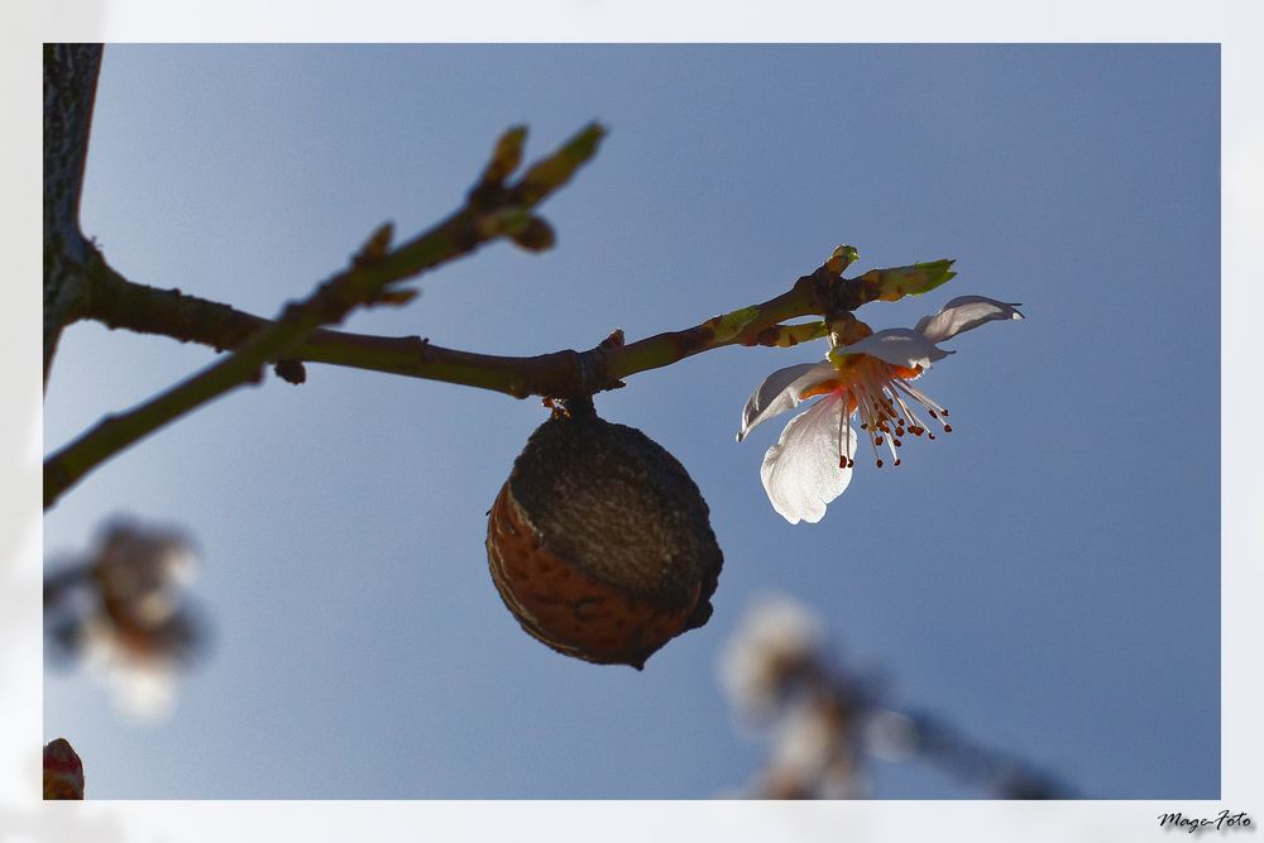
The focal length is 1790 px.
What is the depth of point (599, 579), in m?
0.198
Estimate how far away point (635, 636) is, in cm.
20.2
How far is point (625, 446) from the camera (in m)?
0.207
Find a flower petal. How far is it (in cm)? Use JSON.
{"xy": [808, 463], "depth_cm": 24.0}
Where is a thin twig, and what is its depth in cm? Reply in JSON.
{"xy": [496, 367], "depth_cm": 19.5}
